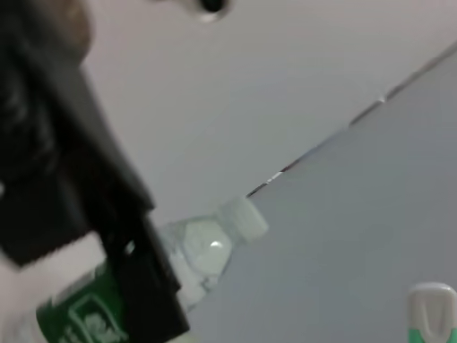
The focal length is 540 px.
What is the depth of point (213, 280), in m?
0.358
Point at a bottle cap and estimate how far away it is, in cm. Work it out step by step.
Pixel: (239, 212)
Endpoints: (229, 202), (261, 235)
Size in pixels = sqrt((261 - 229)**2 + (235 - 202)**2) = 46 px
Actual size ~ 3.0 cm
Distance from the camera = focal length * actual size / size in pixels = 540 * 3.0 / 46 = 35.2 cm
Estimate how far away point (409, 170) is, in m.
0.734
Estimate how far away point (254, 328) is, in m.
0.666
